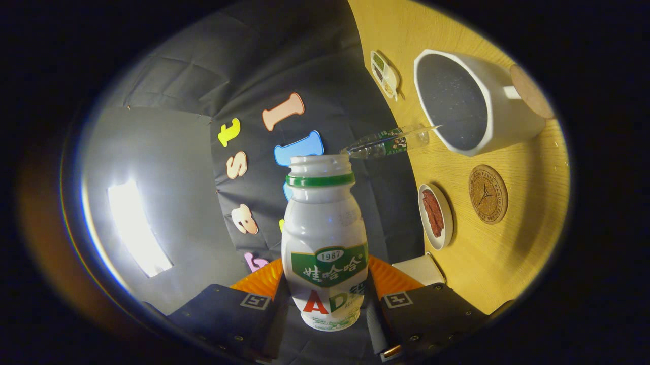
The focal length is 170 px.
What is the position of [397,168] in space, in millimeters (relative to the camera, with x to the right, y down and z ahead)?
(270, -96, 630)

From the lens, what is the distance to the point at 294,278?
0.298ft

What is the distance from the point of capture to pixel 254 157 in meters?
0.911

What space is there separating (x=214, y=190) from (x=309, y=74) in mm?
1215

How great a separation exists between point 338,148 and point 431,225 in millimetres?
527

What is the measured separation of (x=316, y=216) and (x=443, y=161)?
0.285m

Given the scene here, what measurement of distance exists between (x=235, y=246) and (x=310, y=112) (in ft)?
3.863

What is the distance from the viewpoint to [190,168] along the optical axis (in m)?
0.999

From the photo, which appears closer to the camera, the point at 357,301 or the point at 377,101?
the point at 357,301

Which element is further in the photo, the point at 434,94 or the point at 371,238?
the point at 371,238

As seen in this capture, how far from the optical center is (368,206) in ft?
2.240

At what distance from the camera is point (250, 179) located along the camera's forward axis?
93.5 cm

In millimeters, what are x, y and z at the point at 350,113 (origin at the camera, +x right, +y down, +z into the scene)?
(91, -394, 688)

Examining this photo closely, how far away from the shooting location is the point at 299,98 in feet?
2.512

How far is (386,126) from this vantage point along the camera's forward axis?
2.088ft

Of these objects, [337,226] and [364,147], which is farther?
[364,147]

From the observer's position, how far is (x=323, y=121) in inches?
29.00

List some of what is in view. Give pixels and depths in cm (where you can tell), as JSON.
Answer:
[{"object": "bottle", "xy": [325, 238], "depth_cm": 8.4}, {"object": "coaster", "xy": [488, 193]}]
